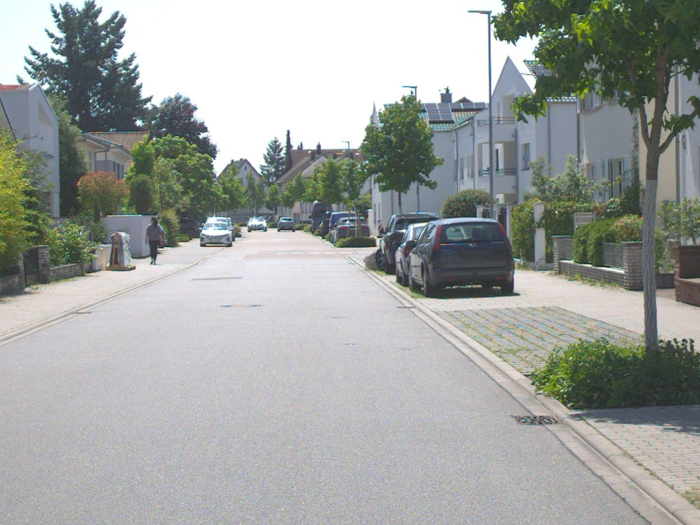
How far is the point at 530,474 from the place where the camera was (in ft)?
32.5

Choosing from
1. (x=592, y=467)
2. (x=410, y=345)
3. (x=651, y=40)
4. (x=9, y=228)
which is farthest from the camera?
(x=9, y=228)

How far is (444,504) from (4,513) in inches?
89.9

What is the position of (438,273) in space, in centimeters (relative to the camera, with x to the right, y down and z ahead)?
(173, 20, 3290)

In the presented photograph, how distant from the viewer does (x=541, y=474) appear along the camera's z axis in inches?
388

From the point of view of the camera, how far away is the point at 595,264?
125ft

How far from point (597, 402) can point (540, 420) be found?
109 cm

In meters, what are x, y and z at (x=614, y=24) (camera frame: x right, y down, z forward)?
(2.05, -1.82, 13.01)

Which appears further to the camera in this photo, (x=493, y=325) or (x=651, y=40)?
(x=493, y=325)

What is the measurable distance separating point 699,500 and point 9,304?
2253 cm

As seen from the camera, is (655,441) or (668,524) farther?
(655,441)

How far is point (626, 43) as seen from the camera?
13100mm

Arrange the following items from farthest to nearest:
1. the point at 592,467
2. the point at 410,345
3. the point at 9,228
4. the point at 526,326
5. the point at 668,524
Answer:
the point at 9,228 > the point at 526,326 > the point at 410,345 > the point at 592,467 > the point at 668,524

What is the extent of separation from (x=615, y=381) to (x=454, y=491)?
14.6 feet

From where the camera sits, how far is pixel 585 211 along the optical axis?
45518 mm

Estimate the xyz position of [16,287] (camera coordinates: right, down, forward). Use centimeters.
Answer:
(-701, 53, 3539)

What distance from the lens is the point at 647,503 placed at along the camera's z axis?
8847 mm

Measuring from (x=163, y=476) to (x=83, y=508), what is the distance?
1.07m

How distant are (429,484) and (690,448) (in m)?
2.05

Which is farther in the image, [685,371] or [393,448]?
[685,371]

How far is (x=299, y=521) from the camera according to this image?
27.5 feet

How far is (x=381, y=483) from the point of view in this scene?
9.53 m

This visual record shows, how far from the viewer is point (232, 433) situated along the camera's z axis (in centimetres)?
1171
